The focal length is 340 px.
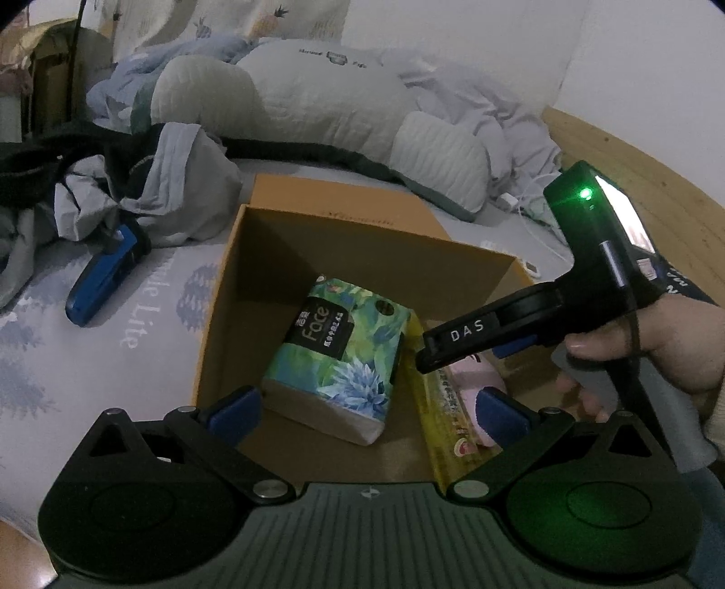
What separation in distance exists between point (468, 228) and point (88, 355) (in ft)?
2.20

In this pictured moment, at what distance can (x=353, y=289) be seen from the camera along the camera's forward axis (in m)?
0.32

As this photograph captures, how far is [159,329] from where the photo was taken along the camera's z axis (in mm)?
278

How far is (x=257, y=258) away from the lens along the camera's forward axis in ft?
0.98

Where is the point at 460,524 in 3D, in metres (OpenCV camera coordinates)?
(0.015, 0.037, 0.050)

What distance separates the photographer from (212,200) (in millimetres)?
390

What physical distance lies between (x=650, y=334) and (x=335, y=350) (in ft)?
0.70

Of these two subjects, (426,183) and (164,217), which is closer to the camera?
(164,217)

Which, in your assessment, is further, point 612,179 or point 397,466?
point 612,179

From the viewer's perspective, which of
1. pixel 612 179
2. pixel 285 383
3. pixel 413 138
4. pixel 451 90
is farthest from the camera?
pixel 612 179

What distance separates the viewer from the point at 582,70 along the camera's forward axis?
1.04 m

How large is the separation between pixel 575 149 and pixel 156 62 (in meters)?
1.61

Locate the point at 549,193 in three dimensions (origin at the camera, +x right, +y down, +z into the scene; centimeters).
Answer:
(9.6, -6.4, 15.8)

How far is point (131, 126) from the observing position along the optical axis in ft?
1.21

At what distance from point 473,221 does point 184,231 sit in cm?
57.4

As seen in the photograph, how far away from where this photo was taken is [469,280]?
1.182 feet

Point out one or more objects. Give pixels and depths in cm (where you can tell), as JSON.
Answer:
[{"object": "yellow spray bottle", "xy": [442, 435], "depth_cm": 26.5}, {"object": "green tissue pack", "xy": [338, 356], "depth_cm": 25.6}, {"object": "wooden headboard", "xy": [635, 181], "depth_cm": 87.3}, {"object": "open orange cardboard box", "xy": [218, 313]}, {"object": "pink mouse", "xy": [471, 381], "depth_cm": 31.4}]

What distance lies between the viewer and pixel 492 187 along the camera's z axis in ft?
2.81
